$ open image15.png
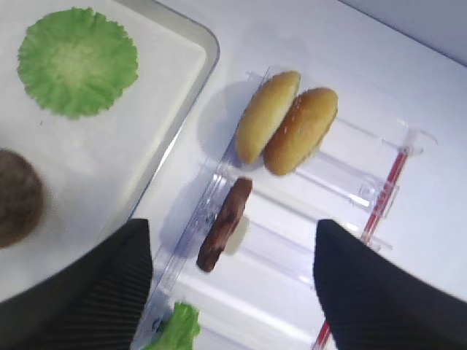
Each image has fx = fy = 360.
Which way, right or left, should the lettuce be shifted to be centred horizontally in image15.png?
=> Right
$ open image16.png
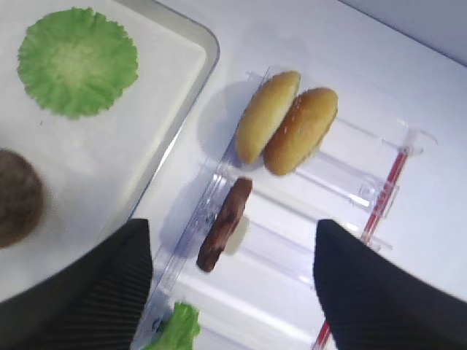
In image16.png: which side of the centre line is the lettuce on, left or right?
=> Left
